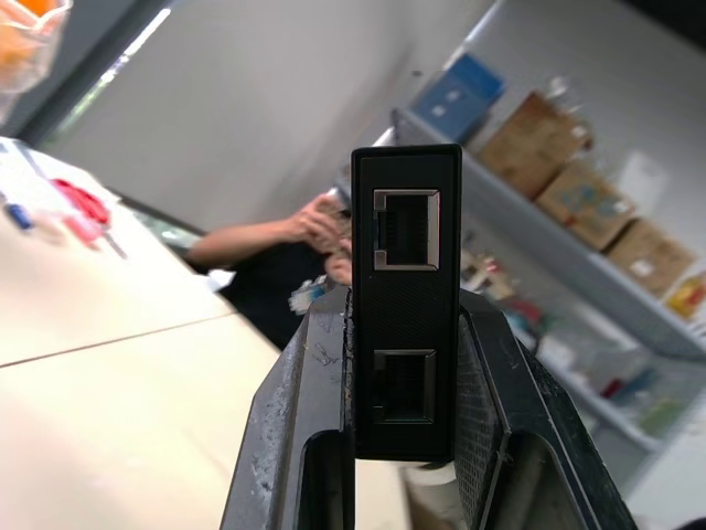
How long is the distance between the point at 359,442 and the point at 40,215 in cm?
54.4

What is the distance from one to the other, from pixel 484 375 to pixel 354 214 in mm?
36

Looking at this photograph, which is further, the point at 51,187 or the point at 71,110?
the point at 71,110

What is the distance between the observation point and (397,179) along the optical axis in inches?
3.20

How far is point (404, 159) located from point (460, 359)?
38 mm

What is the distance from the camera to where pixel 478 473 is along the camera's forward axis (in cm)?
6.6

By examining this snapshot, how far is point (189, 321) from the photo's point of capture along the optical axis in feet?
1.884

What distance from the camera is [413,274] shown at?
81mm

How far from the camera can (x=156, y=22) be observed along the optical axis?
0.908 meters

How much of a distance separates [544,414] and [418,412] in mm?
26

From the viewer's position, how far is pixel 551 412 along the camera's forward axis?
0.204 ft

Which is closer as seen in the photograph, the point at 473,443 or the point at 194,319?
the point at 473,443

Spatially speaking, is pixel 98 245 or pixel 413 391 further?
pixel 98 245

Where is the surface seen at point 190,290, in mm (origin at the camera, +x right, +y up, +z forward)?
(-248, -38, 674)

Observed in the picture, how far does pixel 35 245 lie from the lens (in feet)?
1.460

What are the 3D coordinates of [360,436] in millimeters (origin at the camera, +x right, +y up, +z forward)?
(2, -32, 82)

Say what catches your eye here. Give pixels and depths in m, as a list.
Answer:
- box (406, 298): 0.081 m
- person (276, 243): 0.942 m

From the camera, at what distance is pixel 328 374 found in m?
0.067
